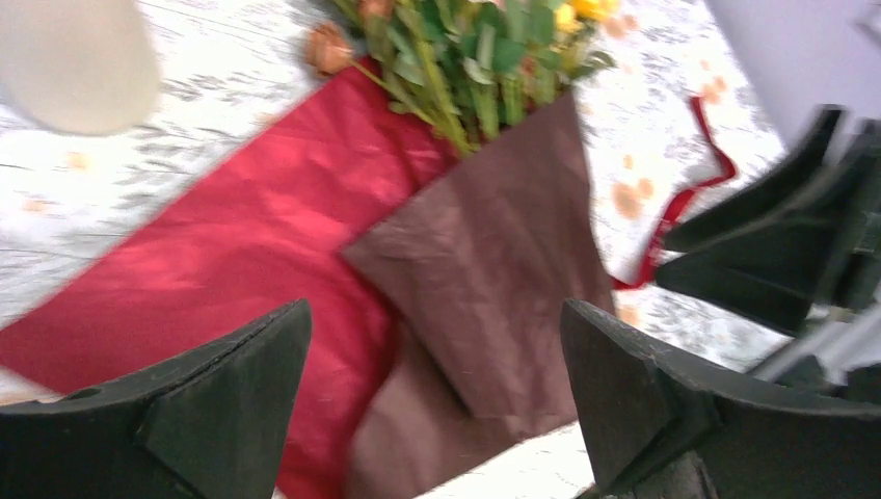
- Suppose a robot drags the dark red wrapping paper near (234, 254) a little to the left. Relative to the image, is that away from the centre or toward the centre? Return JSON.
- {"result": "away from the centre"}
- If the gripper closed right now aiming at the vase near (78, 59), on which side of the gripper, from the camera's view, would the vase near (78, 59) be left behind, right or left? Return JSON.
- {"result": "left"}
